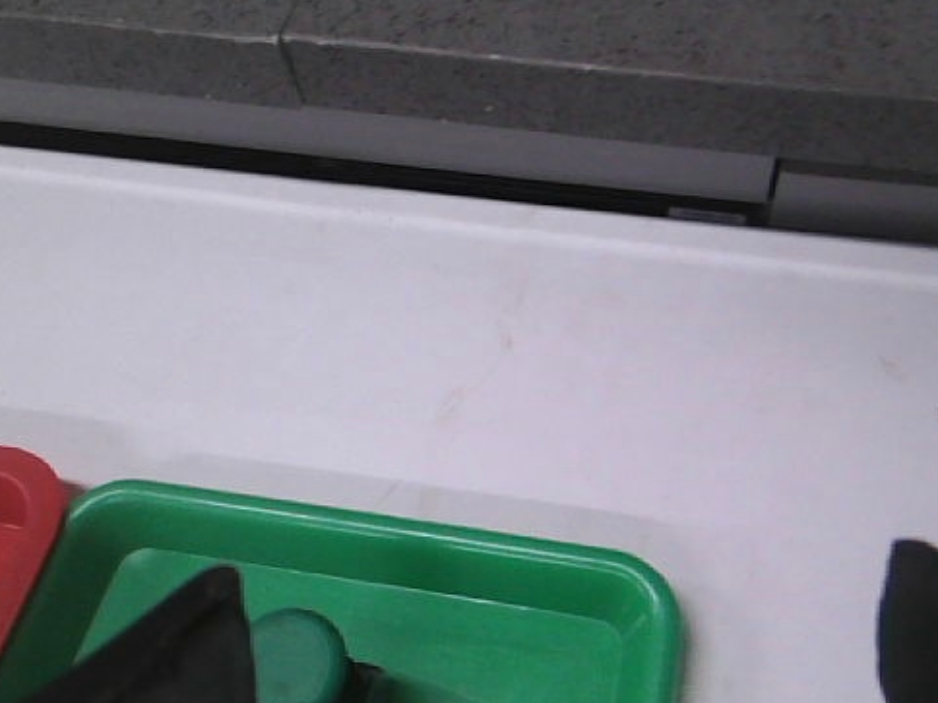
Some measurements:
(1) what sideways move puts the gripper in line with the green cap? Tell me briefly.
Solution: Roughly 8.3 cm to the left for the green cap.
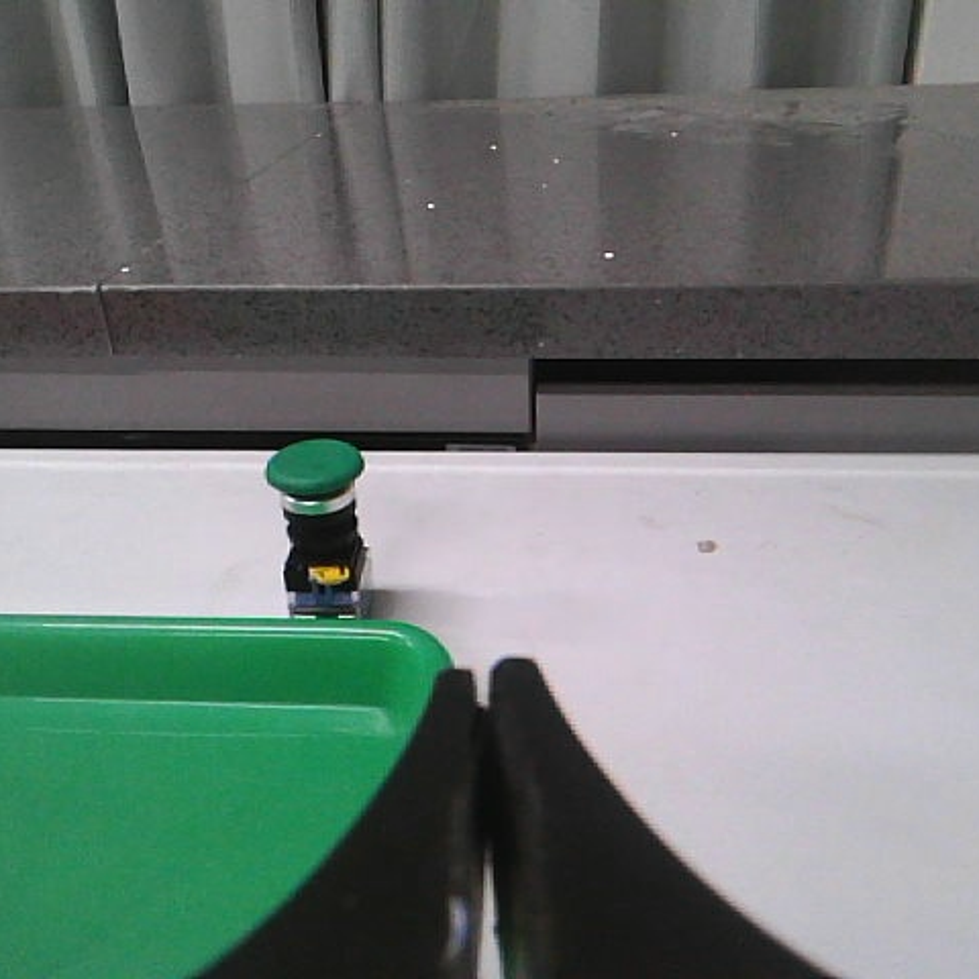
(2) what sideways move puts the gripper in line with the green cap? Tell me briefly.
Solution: Roughly 6.7 cm to the left for the green cap.
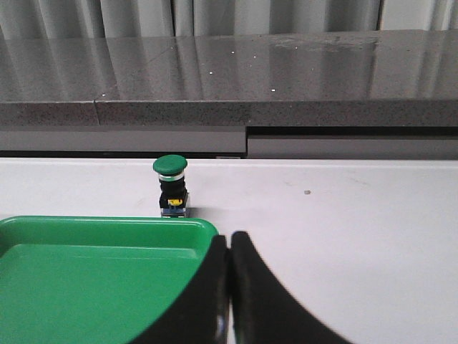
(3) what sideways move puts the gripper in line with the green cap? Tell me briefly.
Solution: Roughly 6.9 cm to the left for the green cap.
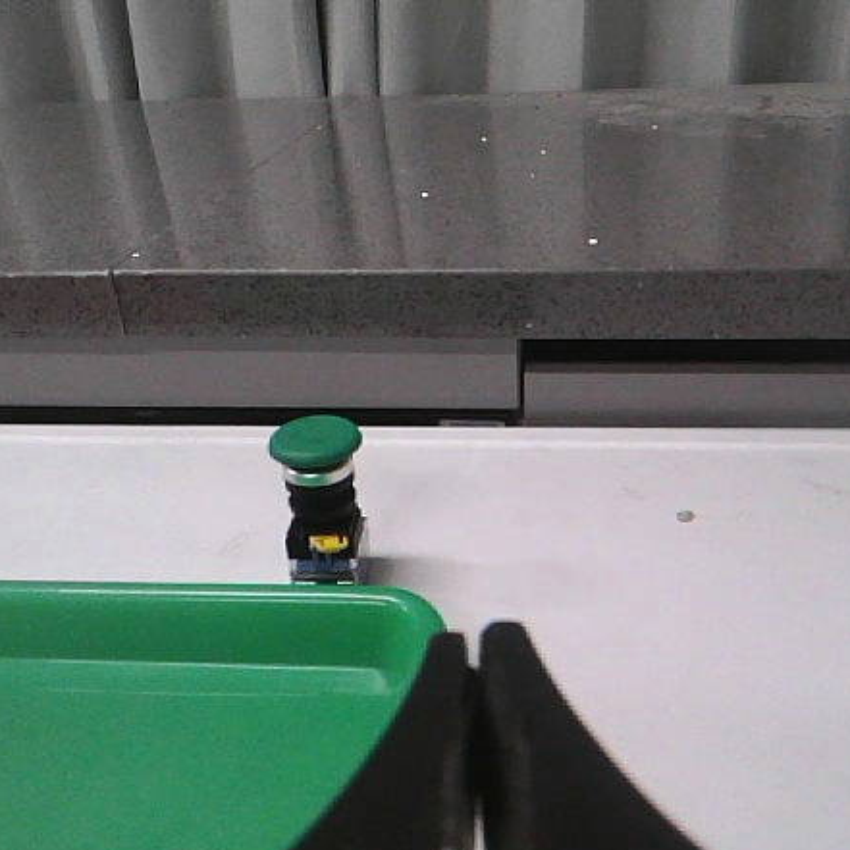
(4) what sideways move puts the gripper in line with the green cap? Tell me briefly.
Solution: Roughly 6.7 cm to the left for the green cap.
